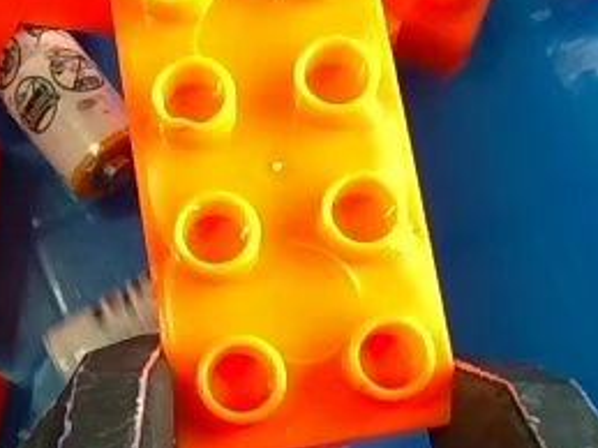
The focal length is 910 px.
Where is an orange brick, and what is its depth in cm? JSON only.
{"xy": [278, 185], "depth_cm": 9.7}
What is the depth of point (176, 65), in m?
0.10
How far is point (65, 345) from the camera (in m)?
0.12
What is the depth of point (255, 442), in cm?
9.5
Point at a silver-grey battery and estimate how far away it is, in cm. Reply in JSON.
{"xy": [56, 93], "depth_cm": 11.5}
